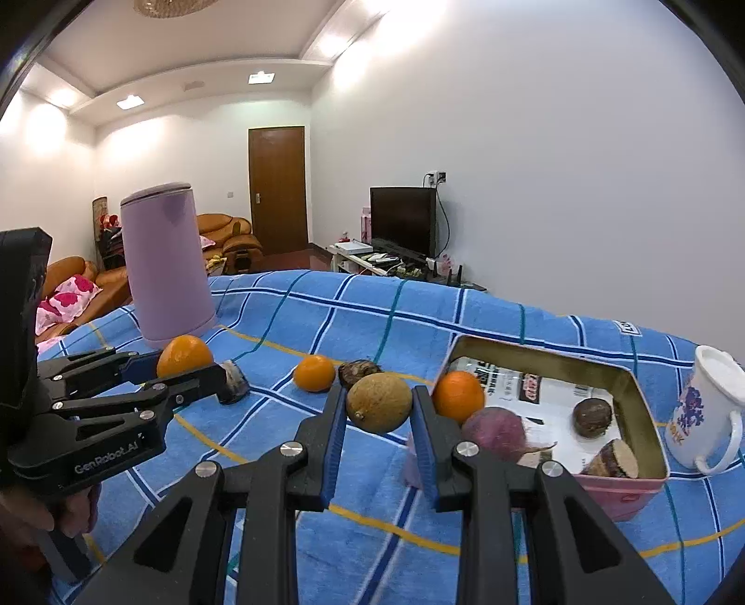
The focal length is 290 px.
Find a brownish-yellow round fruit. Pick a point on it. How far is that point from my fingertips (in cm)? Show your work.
Where the fingertips would meet: pixel (378, 400), depth ≈ 12.9 cm
Brownish-yellow round fruit: pixel (380, 403), depth ≈ 10.7 cm
Forward = object depth − fingertip depth = 10.7 − 12.9 = -2.2 cm
Right of the fingertips ≈ 0.0 cm
Down from the fingertips ≈ -0.5 cm
Straight-line distance = √(forward² + right² + down²) = √((-2.2)² + 0.0² + (-0.5)²) = 2.3 cm
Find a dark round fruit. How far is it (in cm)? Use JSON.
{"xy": [592, 417], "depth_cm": 18.9}
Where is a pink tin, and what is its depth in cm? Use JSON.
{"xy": [545, 354], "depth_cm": 24.9}
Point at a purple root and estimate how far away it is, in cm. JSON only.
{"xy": [494, 431], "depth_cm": 16.4}
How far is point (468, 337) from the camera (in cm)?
27.8
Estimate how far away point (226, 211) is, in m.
3.620
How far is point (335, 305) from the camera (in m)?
0.371
